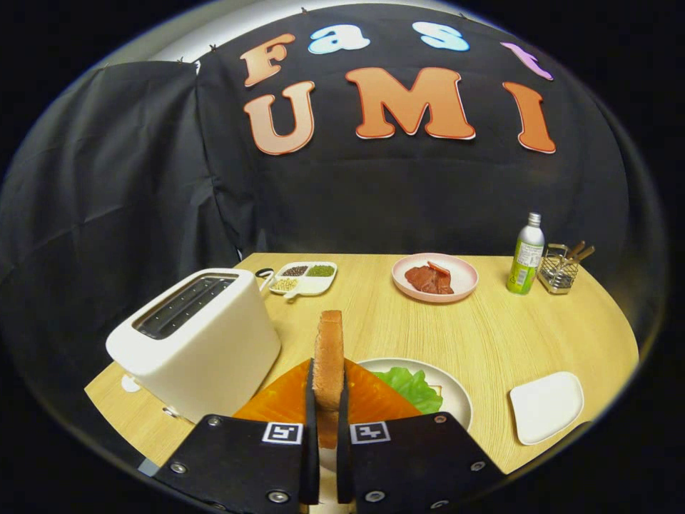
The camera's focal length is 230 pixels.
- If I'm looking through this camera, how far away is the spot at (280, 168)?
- 79.9 cm.
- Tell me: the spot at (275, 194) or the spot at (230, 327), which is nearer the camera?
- The spot at (230, 327) is closer.
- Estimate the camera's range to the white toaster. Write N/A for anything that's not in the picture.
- Looks like 16.7 cm.
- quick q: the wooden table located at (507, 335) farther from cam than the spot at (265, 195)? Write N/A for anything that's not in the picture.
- no
